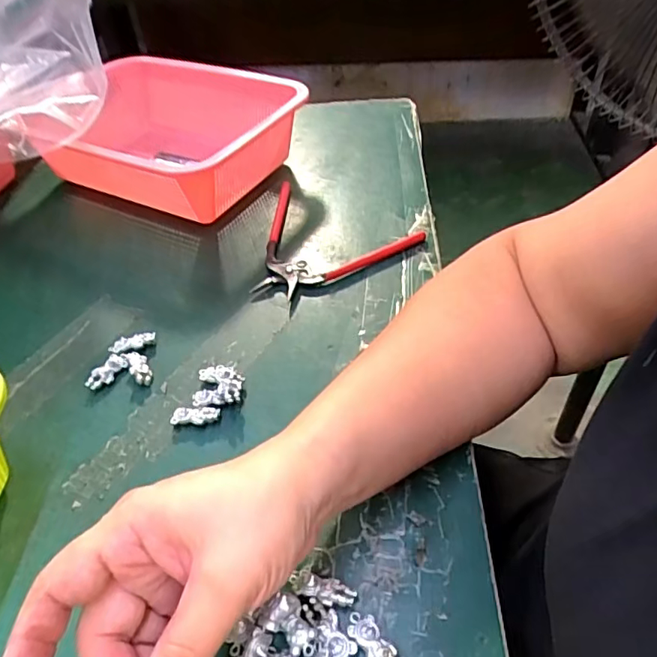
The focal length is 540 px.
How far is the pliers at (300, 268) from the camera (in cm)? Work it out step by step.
Opposite edges: (278, 197), (426, 239)
True size across the view ≈ 13.8 cm
Size in the image = √((426 - 278)² + (239 - 197)²) = 154 px
Depth = focal length · true size / size in the image = 540 · 13.8 / 154 = 48.4 cm
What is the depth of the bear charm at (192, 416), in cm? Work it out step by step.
Opposite edges: (170, 417), (220, 417)
True size across the view ≈ 3.1 cm
Size in the image = 220 - 170 = 50 px
Depth = focal length · true size / size in the image = 540 · 3.1 / 50 = 33.5 cm
